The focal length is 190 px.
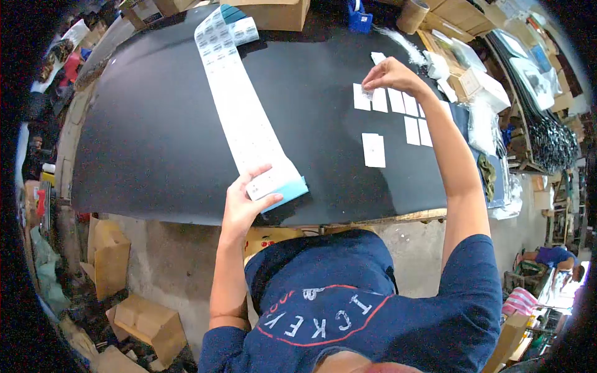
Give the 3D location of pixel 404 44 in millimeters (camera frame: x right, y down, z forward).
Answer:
(305, -446, 428)

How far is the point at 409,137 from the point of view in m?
0.402

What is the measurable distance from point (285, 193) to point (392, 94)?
0.363 m

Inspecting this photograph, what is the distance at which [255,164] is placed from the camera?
34.2 centimetres

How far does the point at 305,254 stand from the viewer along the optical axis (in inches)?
15.96

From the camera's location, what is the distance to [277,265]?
0.396 meters

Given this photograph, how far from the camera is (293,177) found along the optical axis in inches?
13.53

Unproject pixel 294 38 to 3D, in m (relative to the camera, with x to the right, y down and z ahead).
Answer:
(-0.041, -0.408, 0.418)

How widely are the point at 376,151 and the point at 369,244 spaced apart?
0.228 m

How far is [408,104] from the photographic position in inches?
16.34

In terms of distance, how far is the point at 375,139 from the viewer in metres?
0.392

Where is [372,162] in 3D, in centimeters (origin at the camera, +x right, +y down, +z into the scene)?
(13.3, -4.5, 38.4)

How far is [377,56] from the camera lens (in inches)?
16.56

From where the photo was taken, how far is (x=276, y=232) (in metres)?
0.440

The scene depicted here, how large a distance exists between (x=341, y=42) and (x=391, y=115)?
0.853 feet
